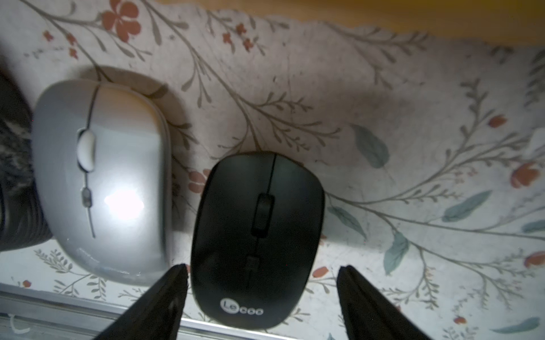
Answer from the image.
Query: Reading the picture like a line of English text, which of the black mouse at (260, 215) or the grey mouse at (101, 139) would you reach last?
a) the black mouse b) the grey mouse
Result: a
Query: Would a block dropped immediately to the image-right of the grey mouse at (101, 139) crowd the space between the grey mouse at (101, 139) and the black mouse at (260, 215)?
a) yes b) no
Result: a
